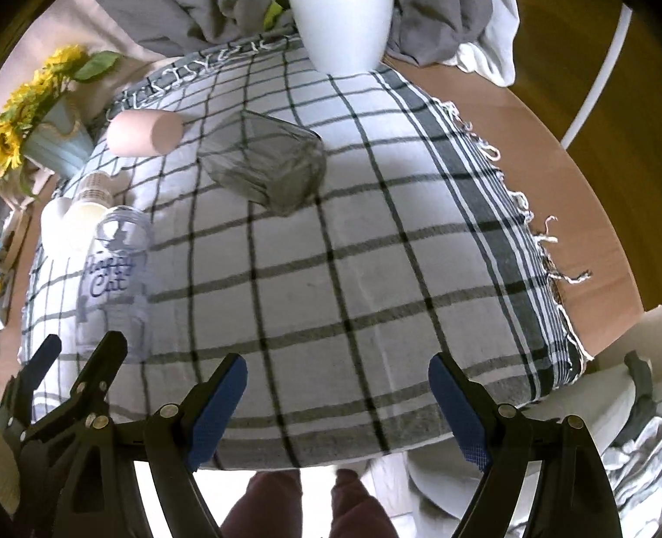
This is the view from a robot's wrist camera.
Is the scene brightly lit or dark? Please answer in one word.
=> Bright
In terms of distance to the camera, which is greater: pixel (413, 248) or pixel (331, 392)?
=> Pixel (413, 248), by depth.
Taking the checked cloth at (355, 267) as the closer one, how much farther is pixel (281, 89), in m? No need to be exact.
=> Pixel (281, 89) is farther by 0.11 m.
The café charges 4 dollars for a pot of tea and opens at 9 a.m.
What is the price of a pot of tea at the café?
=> 4 dollars
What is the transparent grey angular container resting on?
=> The checked cloth
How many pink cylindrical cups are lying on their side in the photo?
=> There is one pink cylindrical cup lying on its side.
